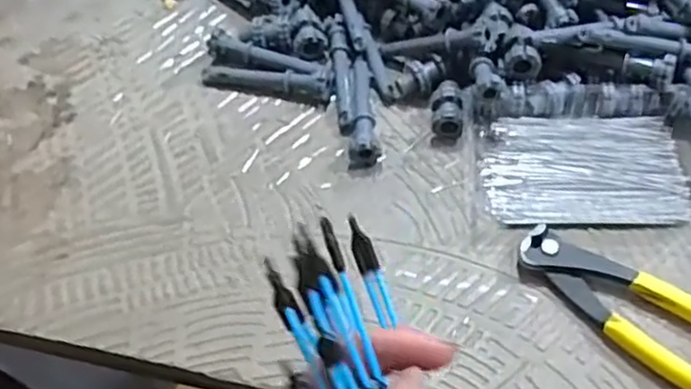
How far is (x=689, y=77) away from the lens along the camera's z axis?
41.1 centimetres

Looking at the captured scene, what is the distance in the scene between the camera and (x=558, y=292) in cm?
37.1

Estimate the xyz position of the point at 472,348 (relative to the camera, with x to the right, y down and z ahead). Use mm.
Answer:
(69, 82, 362)

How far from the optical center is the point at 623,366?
13.55 inches

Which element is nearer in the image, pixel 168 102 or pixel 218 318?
pixel 218 318

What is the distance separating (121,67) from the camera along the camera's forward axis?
0.53 meters

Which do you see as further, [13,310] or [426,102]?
[426,102]

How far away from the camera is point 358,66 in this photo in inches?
19.05

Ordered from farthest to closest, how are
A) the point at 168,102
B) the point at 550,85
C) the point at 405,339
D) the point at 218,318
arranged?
the point at 168,102
the point at 550,85
the point at 218,318
the point at 405,339

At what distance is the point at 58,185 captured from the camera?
0.46 m

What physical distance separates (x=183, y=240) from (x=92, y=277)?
0.05 meters

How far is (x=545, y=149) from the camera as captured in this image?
426 millimetres

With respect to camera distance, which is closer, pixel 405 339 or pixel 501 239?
pixel 405 339

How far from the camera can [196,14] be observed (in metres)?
0.55

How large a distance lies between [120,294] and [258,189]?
0.10 m

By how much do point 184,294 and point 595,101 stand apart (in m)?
0.28

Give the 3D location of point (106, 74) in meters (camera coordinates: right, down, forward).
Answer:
(-0.170, -0.087, 0.520)

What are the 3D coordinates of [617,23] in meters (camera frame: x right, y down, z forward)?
(0.177, -0.111, 0.426)

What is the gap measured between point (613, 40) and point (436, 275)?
19.0 cm

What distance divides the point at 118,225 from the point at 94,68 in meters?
0.15

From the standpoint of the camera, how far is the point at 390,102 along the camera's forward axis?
47.0 cm

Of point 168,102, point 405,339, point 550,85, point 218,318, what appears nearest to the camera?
point 405,339

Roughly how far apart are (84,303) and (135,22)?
23.9 cm
